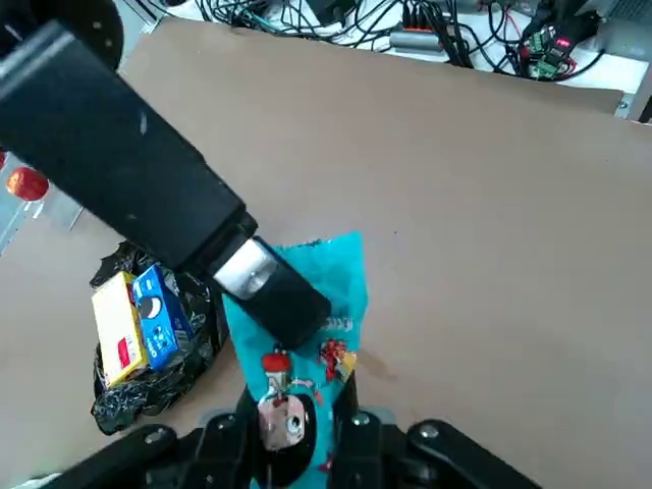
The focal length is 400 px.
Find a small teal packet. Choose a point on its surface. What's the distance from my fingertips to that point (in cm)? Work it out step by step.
Where the fingertips would meet: pixel (305, 384), depth ≈ 15.6 cm
Small teal packet: pixel (295, 386), depth ≈ 12.6 cm
Ahead = object depth - fingertip depth = 12.6 - 15.6 = -3.0 cm
Right of the fingertips ≈ -0.2 cm
Down from the fingertips ≈ -1.0 cm
Distance = √(ahead² + right² + down²) = √((-3.0)² + (-0.2)² + (-1.0)²) = 3.2 cm
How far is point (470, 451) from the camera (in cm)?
9.3
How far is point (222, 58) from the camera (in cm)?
91.2
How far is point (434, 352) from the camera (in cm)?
51.9
